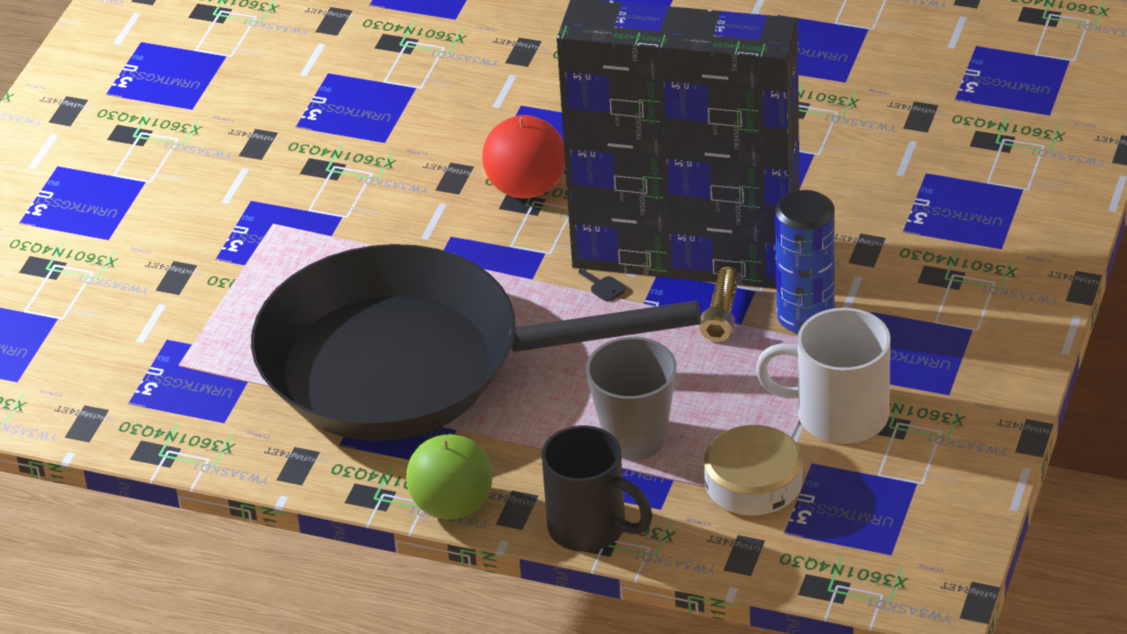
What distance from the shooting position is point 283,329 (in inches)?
125.79

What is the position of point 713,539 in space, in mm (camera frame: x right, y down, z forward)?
(129, 191, 2997)

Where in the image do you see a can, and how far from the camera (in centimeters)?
(804, 257), 311.7 centimeters

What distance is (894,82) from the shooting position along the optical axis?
3451 millimetres

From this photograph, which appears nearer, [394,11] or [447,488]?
[447,488]

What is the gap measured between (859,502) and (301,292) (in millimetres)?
565

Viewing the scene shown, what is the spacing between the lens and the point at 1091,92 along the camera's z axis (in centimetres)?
342.2

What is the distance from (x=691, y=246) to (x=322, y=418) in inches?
15.40

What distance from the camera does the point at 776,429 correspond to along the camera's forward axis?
3041 mm

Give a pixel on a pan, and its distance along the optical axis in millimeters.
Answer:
(407, 338), 3200 millimeters

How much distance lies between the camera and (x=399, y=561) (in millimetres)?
4192

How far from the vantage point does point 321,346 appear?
10.493 ft

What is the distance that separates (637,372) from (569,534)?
17.9cm

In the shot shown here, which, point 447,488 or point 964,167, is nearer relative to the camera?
point 447,488

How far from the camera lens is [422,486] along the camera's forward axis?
2.99 metres

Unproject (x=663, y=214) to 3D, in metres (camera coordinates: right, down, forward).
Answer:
(0.092, -0.094, 3.199)

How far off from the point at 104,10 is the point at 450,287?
60.6cm

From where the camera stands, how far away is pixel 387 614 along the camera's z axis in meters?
4.13

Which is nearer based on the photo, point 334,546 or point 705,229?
point 705,229
